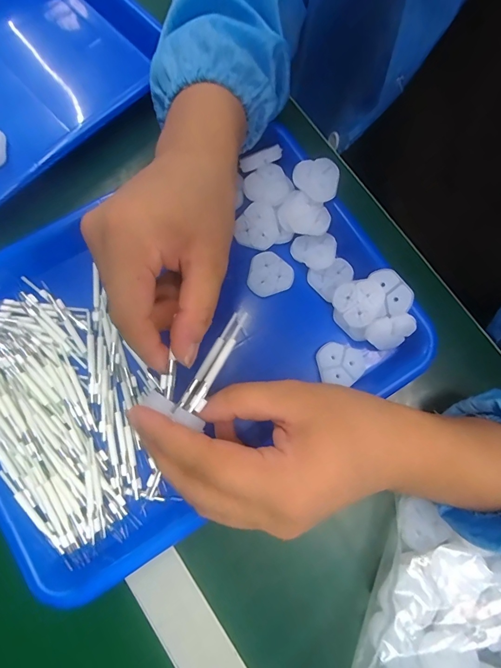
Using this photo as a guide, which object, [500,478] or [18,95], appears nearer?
[500,478]

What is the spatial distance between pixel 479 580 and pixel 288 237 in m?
0.28

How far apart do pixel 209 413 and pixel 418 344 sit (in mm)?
169

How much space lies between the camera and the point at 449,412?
0.887 ft

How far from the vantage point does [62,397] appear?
10.78 inches

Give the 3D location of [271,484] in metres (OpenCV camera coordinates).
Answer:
(0.010, 0.071, 0.174)

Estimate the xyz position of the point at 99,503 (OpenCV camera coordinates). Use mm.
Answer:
(-106, 118, 258)

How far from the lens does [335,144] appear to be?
1.257 ft

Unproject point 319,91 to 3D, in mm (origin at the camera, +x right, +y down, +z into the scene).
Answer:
(72, -254, 387)

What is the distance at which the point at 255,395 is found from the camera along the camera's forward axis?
8.12 inches

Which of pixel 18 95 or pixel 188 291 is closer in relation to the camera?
pixel 188 291

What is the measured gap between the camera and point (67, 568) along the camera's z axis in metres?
0.25

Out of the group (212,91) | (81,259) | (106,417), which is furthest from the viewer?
(81,259)

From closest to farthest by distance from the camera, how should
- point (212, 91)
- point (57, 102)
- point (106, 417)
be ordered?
point (212, 91) → point (106, 417) → point (57, 102)

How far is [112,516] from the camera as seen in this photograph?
26.4 centimetres

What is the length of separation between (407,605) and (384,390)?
139 millimetres

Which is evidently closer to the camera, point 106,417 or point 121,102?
point 106,417

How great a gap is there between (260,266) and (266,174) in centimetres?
7.9

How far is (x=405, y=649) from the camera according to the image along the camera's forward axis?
0.745ft

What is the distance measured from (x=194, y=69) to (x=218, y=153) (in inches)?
2.82

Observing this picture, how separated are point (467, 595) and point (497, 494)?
82 millimetres

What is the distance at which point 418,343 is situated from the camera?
10.98 inches

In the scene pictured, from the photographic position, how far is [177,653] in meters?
0.26
